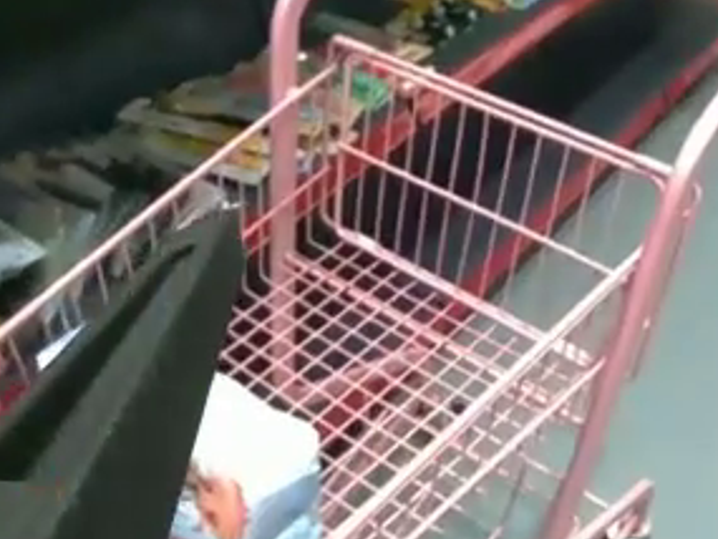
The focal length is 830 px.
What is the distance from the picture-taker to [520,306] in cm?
150.3

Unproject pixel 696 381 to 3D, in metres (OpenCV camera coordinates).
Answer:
(0.550, 0.187, 1.310)

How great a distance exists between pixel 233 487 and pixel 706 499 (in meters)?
0.878

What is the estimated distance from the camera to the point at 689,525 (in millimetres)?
1149

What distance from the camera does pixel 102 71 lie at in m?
1.121

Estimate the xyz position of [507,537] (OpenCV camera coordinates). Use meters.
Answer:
(0.215, 0.396, 1.204)

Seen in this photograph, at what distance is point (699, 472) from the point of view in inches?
47.35

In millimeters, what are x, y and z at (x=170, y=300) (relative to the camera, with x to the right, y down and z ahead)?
(-23, 4, 109)

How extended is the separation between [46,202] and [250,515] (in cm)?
58.5

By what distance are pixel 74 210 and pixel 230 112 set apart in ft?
0.835

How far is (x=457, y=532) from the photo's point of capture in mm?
1220

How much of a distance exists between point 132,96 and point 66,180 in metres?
0.179

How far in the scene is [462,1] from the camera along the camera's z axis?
1330mm

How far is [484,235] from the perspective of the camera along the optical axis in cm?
143.4

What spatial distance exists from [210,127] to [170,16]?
16.6cm

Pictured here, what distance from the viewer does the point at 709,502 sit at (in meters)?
1.171

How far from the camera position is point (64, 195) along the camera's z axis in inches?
40.54
